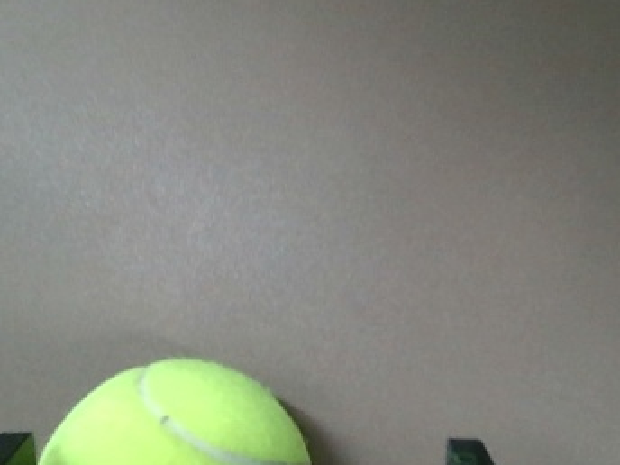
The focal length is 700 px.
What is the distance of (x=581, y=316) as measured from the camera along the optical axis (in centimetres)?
19.9

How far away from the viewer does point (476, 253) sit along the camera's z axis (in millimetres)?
204

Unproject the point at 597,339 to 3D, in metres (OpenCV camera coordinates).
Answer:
(0.080, 0.030, 0.198)

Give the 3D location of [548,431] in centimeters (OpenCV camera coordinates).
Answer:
(6.5, 5.4, 19.4)

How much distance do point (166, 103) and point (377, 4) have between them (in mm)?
75

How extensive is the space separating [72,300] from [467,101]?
134mm

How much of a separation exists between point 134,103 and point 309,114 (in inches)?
2.21

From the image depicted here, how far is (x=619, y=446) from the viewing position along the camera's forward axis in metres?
0.192

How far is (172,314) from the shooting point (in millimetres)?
206

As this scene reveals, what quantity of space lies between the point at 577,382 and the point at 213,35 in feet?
0.497

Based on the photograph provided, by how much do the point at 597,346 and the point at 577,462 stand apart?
0.032 metres

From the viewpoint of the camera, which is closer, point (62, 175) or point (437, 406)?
point (437, 406)

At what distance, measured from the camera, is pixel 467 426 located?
0.195m

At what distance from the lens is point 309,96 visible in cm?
21.7

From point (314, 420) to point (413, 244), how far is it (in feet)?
0.190

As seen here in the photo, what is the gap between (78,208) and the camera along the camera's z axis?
214mm

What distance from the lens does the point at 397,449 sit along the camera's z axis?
19.5 cm

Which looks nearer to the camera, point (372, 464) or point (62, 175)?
point (372, 464)

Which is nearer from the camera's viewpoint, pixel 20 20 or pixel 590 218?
pixel 590 218

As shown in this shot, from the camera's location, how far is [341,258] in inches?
8.12

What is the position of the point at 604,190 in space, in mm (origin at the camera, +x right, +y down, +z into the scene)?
(86, -13, 206)
